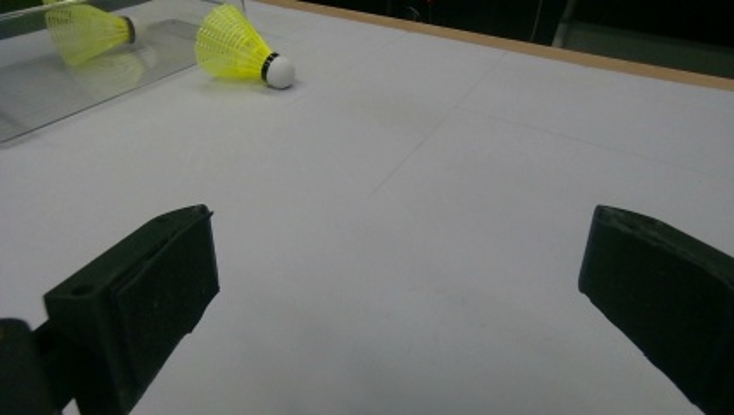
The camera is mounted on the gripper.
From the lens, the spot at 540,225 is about 0.212 metres away.
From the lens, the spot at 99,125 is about 0.286 metres away.
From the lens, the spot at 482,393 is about 0.144 metres away.
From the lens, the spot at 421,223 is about 0.211 metres away.
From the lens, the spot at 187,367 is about 0.150 metres away.
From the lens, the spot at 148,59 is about 0.326 metres away.
